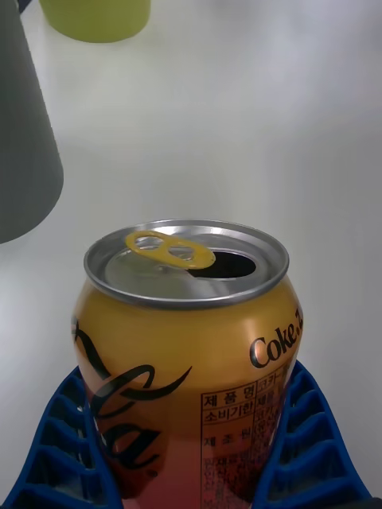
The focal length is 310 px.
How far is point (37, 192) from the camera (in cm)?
30.3
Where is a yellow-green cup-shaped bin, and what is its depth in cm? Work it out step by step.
Location: (81, 20)
Edge pixels: (48, 21), (147, 21)
Size in the image = 147 - 48 = 99 px
Actual size ≈ 14.1 cm
Depth = focal length · actual size / size in the image = 310 · 14.1 / 99 = 44.2 cm
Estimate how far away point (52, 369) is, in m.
0.279
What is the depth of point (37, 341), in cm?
28.6
